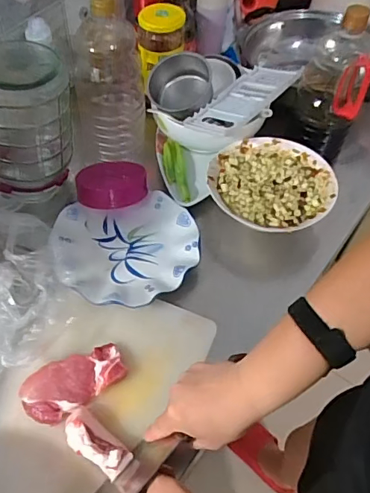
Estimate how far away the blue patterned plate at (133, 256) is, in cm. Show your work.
Opposite edges: (50, 244), (199, 244)
True size ≈ 22.8 cm
Size in the image = 199 − 50 = 149 px
Focal length ≈ 460 px
Distance = focal length × true size / size in the image = 460 × 22.8 / 149 = 70.4 cm
